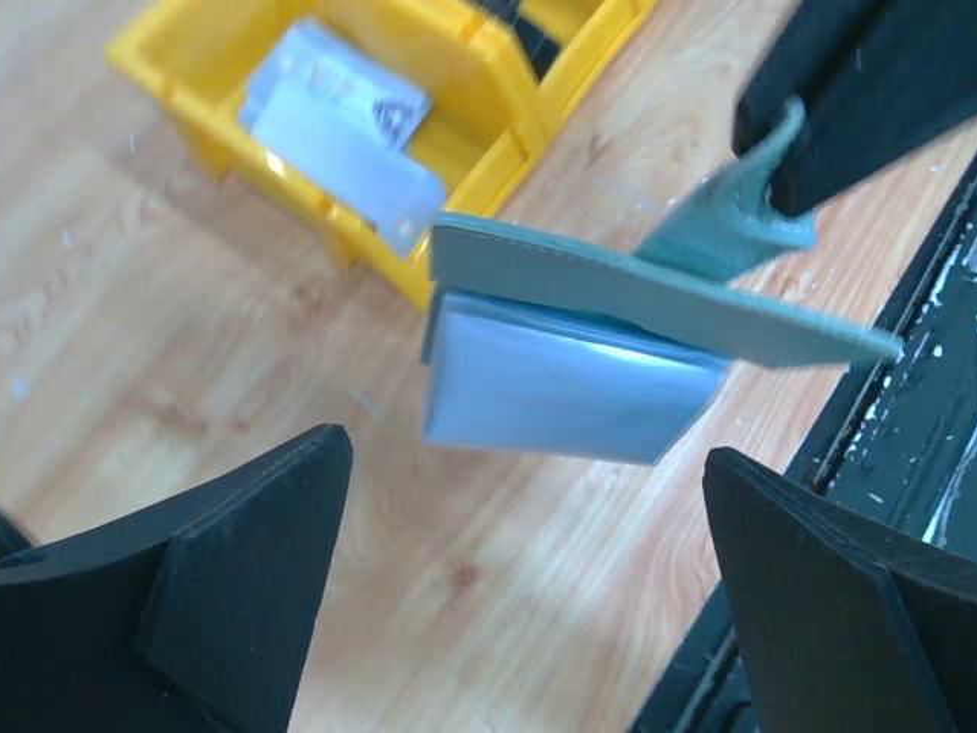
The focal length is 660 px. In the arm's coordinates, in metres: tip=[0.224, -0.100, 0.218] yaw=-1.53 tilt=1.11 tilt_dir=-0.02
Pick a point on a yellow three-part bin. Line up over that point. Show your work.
Yellow three-part bin: at (190, 49)
Spot straight below the gripper: (476, 498)
Error right in the image ≈ -0.151 m
Error up in the image ≈ 0.212 m
Image right, in the arm's axes = (cos(yaw), sin(yaw)) = (cos(-1.53), sin(-1.53)) = (0.041, -0.999)
Image up, in the arm's axes = (-sin(yaw), cos(yaw)) = (0.999, 0.041)
Move = error right × image right + error up × image up = -0.151 × (0.041, -0.999) + 0.212 × (0.999, 0.041) = (0.206, 0.160) m
New position = tip + move = (0.224, -0.100) + (0.206, 0.160) = (0.430, 0.060) m
Distance to move = √(0.206² + 0.160²) = 0.261 m
Lined up already (within 0.02 m)? 0.261 ≥ 0.02, so no
